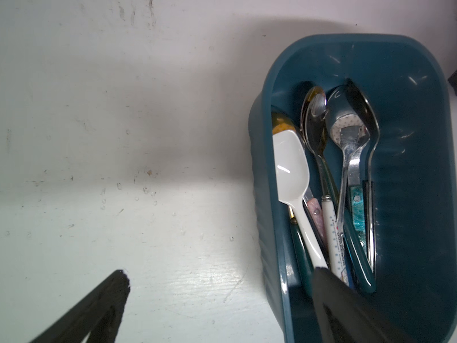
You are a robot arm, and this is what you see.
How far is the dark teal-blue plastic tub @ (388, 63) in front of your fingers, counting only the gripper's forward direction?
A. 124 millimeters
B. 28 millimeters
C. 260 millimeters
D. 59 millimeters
A. 124 millimeters
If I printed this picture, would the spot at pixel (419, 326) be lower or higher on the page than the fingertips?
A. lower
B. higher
A. lower
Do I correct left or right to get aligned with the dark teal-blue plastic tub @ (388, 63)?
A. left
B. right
B. right
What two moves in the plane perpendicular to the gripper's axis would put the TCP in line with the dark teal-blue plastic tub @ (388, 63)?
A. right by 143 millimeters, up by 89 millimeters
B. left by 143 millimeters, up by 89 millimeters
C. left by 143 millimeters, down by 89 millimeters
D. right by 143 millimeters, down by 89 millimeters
A. right by 143 millimeters, up by 89 millimeters
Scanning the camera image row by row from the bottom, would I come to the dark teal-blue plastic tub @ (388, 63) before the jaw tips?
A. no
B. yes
A. no
